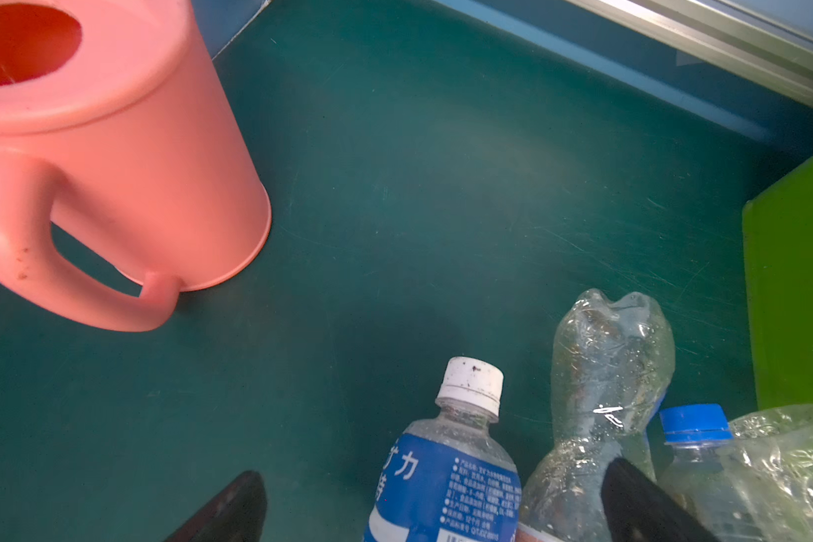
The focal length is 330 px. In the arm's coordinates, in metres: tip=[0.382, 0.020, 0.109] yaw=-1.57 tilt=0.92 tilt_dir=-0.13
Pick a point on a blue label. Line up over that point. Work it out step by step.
Blue label: pixel (446, 498)
Where the gripper would land: (405, 468)
Offset right in the picture ≈ 0.015 m
Offset up in the picture ≈ -0.009 m
Picture right, in the arm's axes = (cos(yaw), sin(yaw)) = (cos(-1.57), sin(-1.57)) = (0.001, -1.000)
Picture up, in the arm's axes = (-sin(yaw), cos(yaw)) = (1.000, 0.001)
Move = offset right * picture right + offset up * picture up = 0.015 * (0.001, -1.000) + (-0.009) * (1.000, 0.001) = (-0.009, -0.015) m
Target = tip + move = (0.382, 0.020) + (-0.009, -0.015) = (0.373, 0.005) m
Distance to move = sqrt((-0.009)^2 + (-0.015)^2) = 0.017 m
Lined up before moving (within 0.02 m)? 0.017 < 0.02, so yes
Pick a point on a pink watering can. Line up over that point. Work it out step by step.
Pink watering can: pixel (102, 140)
Where the gripper would land: (405, 468)
Offset right in the picture ≈ -0.107 m
Offset up in the picture ≈ 0.090 m
Picture right, in the arm's axes = (cos(yaw), sin(yaw)) = (cos(-1.57), sin(-1.57)) = (0.001, -1.000)
Picture up, in the arm's axes = (-sin(yaw), cos(yaw)) = (1.000, 0.001)
Move = offset right * picture right + offset up * picture up = -0.107 * (0.001, -1.000) + 0.090 * (1.000, 0.001) = (0.090, 0.107) m
Target = tip + move = (0.382, 0.020) + (0.090, 0.107) = (0.472, 0.127) m
Distance to move = sqrt(0.090^2 + 0.107^2) = 0.140 m
Lined up before moving (within 0.02 m)? 0.140 >= 0.02, so no
